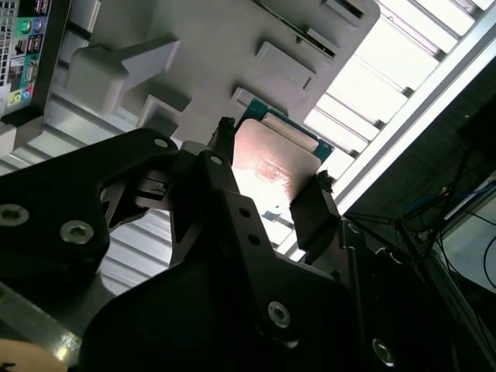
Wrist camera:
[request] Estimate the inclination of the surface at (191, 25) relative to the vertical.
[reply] Around 90 deg
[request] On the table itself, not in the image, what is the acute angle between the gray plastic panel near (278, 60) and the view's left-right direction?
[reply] Around 33 deg
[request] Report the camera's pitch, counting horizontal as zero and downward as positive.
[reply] Around 59 deg
